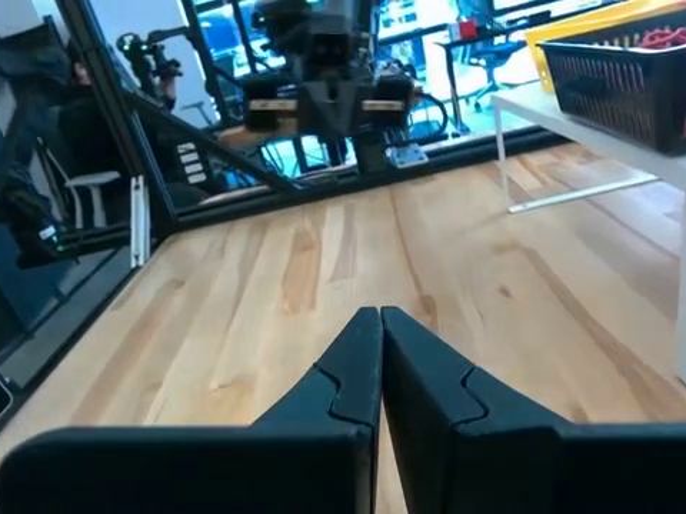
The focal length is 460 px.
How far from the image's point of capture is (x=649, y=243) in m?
0.41

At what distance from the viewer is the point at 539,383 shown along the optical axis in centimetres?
30.4

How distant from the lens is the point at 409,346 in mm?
85

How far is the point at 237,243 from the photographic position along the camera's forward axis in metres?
0.66

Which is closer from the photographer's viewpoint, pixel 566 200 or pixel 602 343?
pixel 602 343

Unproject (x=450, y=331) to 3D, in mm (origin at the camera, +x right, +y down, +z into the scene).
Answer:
(86, 60, 375)

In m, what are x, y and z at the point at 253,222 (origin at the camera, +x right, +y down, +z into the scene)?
(-0.141, -0.056, 0.735)

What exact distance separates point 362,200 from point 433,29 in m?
3.36

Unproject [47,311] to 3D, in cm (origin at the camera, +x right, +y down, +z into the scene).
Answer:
(-174.9, 32.5, 274.0)

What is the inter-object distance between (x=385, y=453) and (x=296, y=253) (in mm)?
334

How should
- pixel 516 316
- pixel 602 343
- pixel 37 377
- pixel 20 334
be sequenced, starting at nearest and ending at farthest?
pixel 602 343 < pixel 516 316 < pixel 37 377 < pixel 20 334

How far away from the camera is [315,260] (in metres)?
0.55

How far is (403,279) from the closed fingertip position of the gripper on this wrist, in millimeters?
357

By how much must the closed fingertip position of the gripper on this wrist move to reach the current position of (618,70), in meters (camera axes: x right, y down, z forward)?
(0.129, -0.113, 0.125)

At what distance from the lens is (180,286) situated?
0.58 metres

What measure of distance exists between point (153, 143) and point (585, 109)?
631 millimetres

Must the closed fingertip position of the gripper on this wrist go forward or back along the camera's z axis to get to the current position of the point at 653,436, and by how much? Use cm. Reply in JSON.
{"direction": "back", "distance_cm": 7.4}

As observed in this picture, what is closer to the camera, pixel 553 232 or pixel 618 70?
pixel 618 70

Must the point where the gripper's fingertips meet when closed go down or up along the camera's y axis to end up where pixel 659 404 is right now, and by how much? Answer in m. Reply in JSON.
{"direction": "down", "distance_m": 0.068}

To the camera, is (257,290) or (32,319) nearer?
(257,290)

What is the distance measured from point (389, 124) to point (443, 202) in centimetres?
13.4

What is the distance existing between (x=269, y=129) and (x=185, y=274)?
225mm

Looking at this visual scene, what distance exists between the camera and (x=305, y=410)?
0.202ft

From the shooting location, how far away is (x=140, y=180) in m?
0.73

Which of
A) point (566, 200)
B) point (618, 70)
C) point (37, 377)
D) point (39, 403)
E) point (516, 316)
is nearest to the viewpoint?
point (618, 70)

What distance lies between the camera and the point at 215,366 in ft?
1.34

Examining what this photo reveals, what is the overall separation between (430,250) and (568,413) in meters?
0.25
